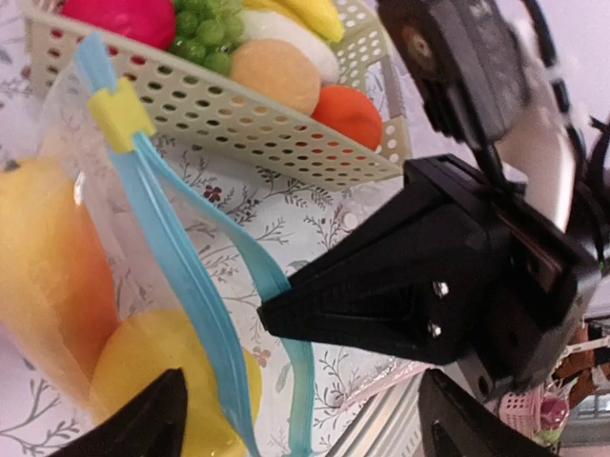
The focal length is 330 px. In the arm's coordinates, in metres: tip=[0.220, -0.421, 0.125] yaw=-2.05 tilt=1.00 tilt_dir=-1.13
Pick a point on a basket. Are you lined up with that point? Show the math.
Basket: at (197, 107)
Going straight down, the gripper lands at: (168, 350)
Offset right in the image ≈ -0.016 m, ignoring height (the point only appears right of the landing spot because of the viewpoint)
Offset up in the image ≈ 0.137 m
Image right, in the arm's axes = (cos(yaw), sin(yaw)) = (cos(-2.05), sin(-2.05)) = (-0.461, -0.887)
Image up, in the arm's axes = (-sin(yaw), cos(yaw)) = (0.887, -0.461)
Move = offset right × image right + offset up × image up = -0.016 × (-0.461, -0.887) + 0.137 × (0.887, -0.461) = (0.129, -0.049) m
Goal = tip + move = (0.220, -0.421) + (0.129, -0.049) = (0.349, -0.470) m
Distance to move = √(0.129² + (-0.049)²) = 0.138 m
Lined up (within 0.02 m)? 0.138 ≥ 0.02, so no
